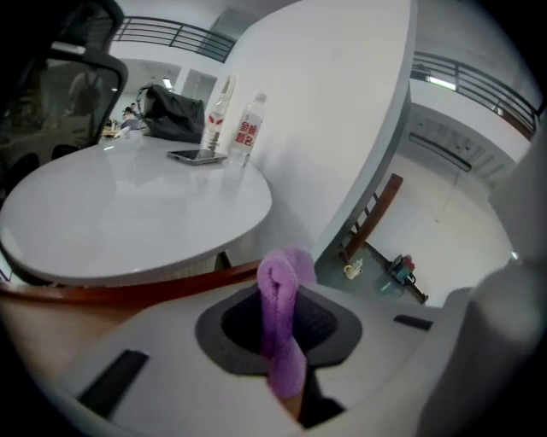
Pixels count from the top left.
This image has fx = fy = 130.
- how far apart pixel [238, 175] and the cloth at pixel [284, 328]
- 276 mm
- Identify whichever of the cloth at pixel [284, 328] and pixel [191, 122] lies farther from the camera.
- Pixel [191, 122]
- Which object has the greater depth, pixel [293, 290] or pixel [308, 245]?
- Pixel [308, 245]
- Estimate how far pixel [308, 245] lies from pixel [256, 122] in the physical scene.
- 372 mm
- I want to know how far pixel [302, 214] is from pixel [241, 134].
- 281 mm
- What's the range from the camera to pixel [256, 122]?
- 308 mm
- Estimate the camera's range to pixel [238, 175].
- 272 mm
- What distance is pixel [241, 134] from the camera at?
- 309 mm
